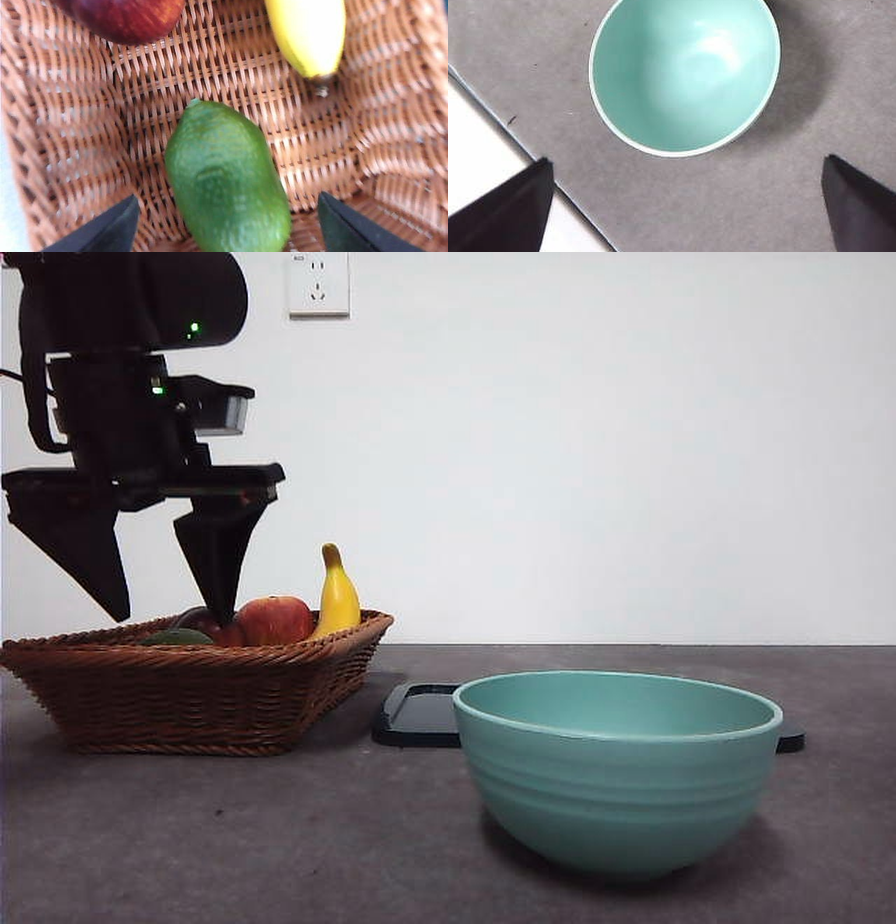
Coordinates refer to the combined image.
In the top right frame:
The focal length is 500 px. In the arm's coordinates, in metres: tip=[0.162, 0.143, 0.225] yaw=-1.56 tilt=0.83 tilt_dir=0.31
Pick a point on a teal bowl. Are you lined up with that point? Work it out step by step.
Teal bowl: at (683, 60)
Spot straight below the gripper: (788, 232)
Offset right in the picture ≈ -0.063 m
Offset up in the picture ≈ 0.113 m
Picture right, in the arm's axes = (cos(yaw), sin(yaw)) = (cos(-1.56), sin(-1.56)) = (0.011, -1.000)
Picture up, in the arm's axes = (-sin(yaw), cos(yaw)) = (1.000, 0.011)
Move = offset right × picture right + offset up × picture up = -0.063 × (0.011, -1.000) + 0.113 × (1.000, 0.011) = (0.112, 0.064) m
Target = tip + move = (0.162, 0.143) + (0.112, 0.064) = (0.274, 0.207) m
Length of the move = √(0.112² + 0.064²) = 0.129 m
Lined up (within 0.02 m)? 0.129 ≥ 0.02, so no
